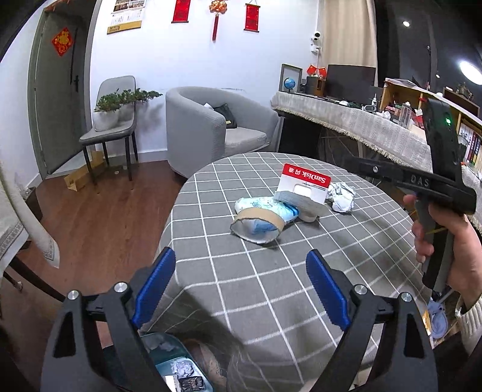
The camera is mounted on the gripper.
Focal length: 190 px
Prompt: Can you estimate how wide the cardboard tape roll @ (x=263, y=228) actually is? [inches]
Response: 2.1 inches.

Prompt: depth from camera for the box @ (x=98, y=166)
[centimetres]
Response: 122.6 centimetres.

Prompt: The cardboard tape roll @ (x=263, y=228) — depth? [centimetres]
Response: 21.5 centimetres.

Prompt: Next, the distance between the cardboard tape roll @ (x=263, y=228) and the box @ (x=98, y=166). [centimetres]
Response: 162.9 centimetres.

